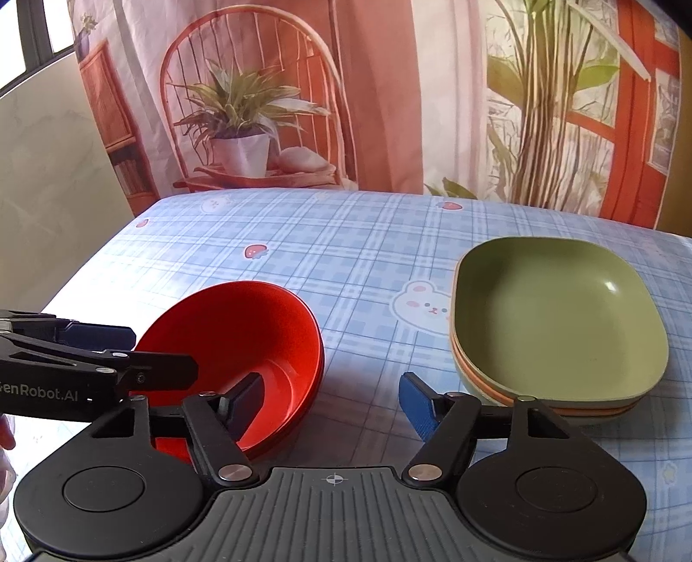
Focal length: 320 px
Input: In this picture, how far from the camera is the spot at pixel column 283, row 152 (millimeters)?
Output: The depth is 524 millimetres.
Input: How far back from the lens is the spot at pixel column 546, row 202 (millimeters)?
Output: Depth: 391 millimetres.
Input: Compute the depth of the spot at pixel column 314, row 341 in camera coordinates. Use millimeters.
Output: It's about 156 millimetres away.
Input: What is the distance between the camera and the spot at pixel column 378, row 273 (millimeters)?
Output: The camera is 279 millimetres from the spot at pixel column 378, row 273.
